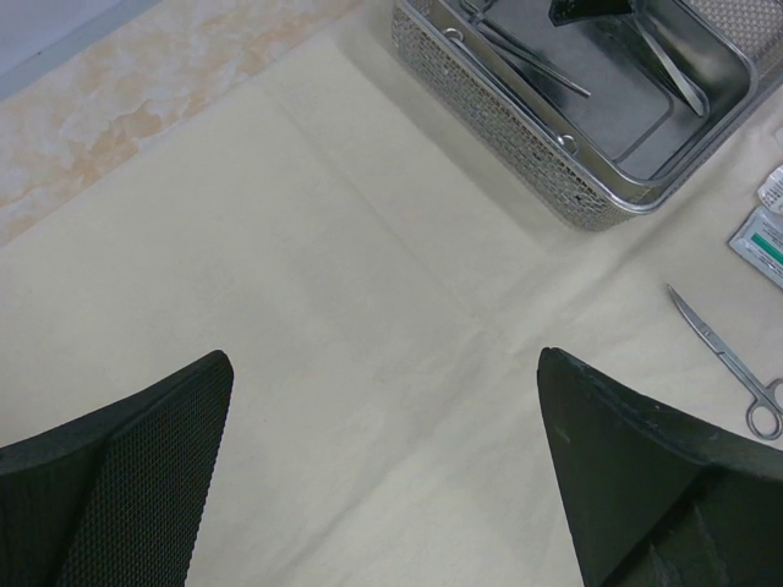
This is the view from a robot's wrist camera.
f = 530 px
Ignoring left-right and up-down, how far ahead of the fingers along the gripper's pointing direction is the scissors? Answer in a sentence.
That'd be 11.8 cm.
Which direction and how far sideways to align the fingertips with the scissors? Tell me briefly.
About 28.6 cm right, I think.
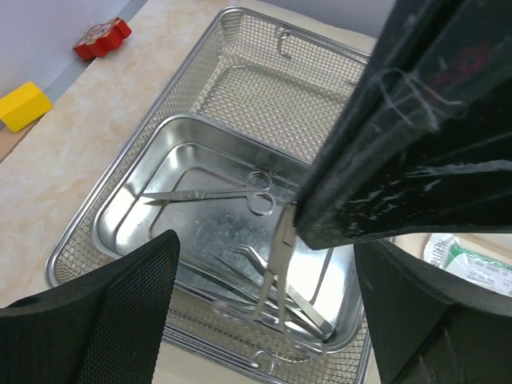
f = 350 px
Ignoring left-right and up-down, how far ahead of the fingers along the gripper's pointing direction is the scissors located at (x=247, y=192)? Answer in a sentence.
That'd be 15.4 cm.
Which direction and how far sideways to align the fingertips with the scissors located at (x=247, y=192)? Tell me briefly.
About 2.0 cm left, I think.
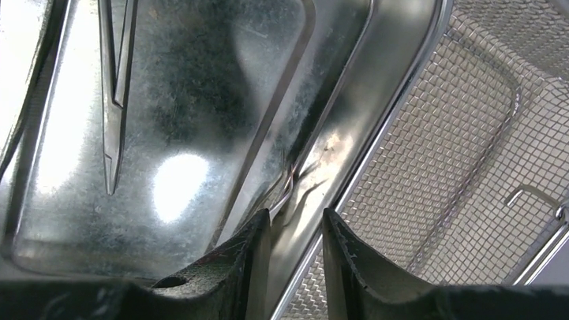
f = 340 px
Ignoring left-right and up-down, how far ahead of the fingers along the gripper's pointing direction is the scissors located at (x=116, y=73)? Answer in a sentence.
That'd be 3.8 cm.
Which direction and how far sideways to align the fingertips with the scissors located at (x=116, y=73)? Tell me briefly.
About 7.3 cm left, I think.
